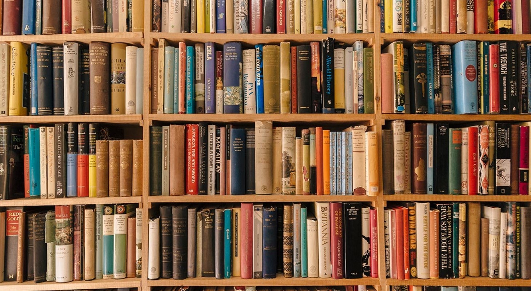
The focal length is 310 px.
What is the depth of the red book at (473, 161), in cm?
116.7
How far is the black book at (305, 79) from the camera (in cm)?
120.8
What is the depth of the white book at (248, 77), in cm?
122.3
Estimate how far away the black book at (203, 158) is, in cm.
120.8
